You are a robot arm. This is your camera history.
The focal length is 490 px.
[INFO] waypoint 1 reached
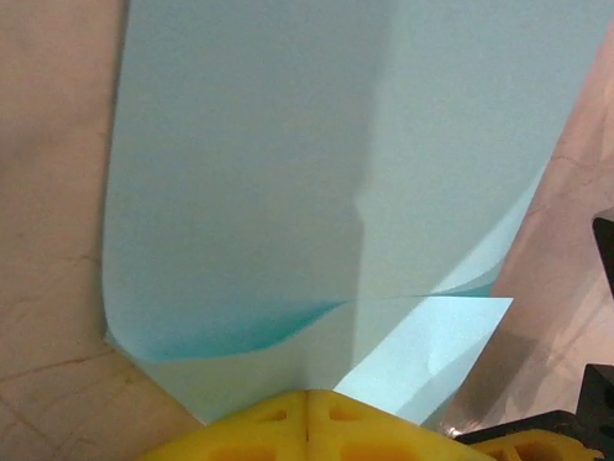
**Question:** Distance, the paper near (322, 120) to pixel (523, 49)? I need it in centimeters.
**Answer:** 6.1 centimetres

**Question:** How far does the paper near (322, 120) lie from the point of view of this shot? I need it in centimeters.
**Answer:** 7.2 centimetres

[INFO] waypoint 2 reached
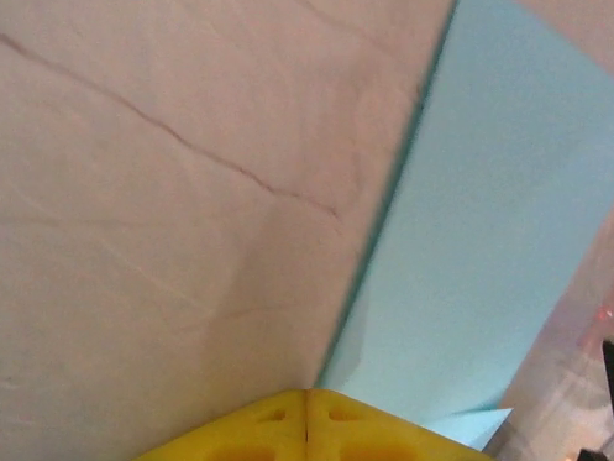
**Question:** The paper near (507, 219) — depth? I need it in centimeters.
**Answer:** 12.9 centimetres

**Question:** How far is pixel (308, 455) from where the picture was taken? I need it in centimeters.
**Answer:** 6.6 centimetres

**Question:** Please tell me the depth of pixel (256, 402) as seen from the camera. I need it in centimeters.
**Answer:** 8.4 centimetres

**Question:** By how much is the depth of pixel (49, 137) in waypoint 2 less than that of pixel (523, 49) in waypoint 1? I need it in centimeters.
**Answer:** 5.8 centimetres

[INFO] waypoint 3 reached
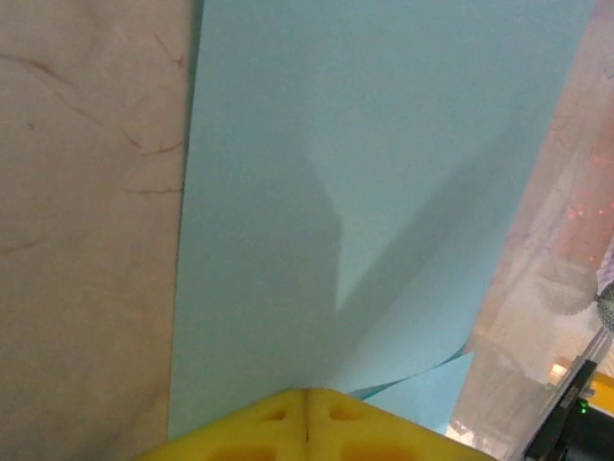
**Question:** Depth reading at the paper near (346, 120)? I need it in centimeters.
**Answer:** 7.8 centimetres

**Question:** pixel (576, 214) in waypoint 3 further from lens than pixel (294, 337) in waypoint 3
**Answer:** yes

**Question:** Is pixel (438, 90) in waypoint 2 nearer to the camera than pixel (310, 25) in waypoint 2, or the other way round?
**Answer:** pixel (310, 25) in waypoint 2

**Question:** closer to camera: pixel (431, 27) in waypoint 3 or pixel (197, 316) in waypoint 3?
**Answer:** pixel (197, 316) in waypoint 3

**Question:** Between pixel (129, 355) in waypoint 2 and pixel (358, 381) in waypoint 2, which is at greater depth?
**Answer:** pixel (358, 381) in waypoint 2

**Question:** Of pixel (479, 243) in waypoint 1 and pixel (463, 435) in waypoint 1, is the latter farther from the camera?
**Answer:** yes

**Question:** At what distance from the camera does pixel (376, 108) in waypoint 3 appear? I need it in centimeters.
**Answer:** 8.3 centimetres

